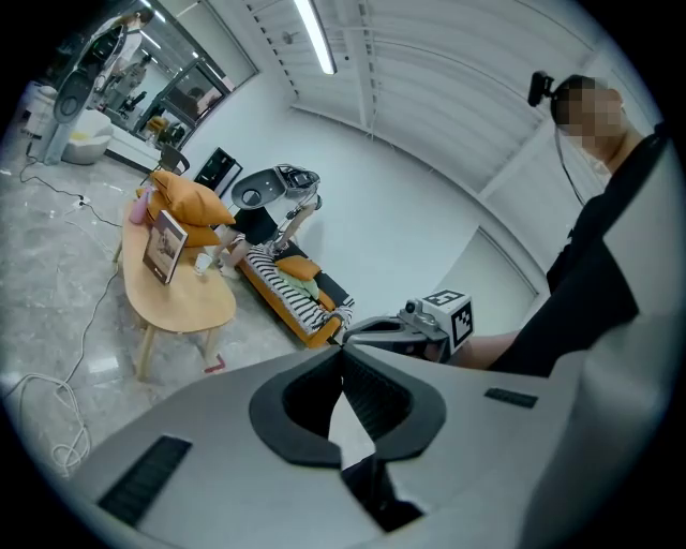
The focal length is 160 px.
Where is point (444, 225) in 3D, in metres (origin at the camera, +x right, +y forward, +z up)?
(1.309, 1.798, 0.542)

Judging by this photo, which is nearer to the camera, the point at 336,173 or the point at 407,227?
the point at 407,227

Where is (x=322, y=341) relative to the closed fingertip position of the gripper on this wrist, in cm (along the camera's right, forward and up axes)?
(-16.5, 120.3, -57.4)

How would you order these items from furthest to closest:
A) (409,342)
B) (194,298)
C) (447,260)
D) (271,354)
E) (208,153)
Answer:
(208,153) > (447,260) > (271,354) > (194,298) > (409,342)

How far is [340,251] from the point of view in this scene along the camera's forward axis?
2.047m

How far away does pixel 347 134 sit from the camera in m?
2.204

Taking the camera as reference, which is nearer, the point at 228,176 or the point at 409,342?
the point at 409,342

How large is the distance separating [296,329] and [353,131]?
2.992 metres

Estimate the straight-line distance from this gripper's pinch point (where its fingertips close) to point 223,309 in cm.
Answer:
73.5

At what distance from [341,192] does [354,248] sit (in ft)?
2.724

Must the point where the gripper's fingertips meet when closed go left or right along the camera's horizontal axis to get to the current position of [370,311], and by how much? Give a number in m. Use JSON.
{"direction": "right", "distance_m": 0.353}

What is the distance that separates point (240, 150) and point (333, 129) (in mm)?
1969

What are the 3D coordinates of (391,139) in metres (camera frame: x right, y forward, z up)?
(0.736, 1.898, 1.848)

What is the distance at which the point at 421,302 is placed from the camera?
0.237 m

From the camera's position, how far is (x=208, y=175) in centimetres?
210.7

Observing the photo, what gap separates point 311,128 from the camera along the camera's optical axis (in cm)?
238.0

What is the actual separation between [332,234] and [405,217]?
3.168 feet

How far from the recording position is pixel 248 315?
1318mm

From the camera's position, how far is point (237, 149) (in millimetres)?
2392

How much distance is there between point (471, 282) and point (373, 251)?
4.572 feet

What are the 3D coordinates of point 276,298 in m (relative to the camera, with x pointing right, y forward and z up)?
(-0.587, 1.404, -0.274)

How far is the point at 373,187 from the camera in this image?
204.5 centimetres

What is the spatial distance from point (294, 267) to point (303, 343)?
796 millimetres

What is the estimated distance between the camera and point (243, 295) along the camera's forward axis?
59.24 inches

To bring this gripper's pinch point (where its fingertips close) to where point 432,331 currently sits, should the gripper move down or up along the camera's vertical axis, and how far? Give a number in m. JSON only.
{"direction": "down", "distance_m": 0.033}

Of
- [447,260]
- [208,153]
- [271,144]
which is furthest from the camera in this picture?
[271,144]

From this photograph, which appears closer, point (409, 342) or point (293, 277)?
point (409, 342)
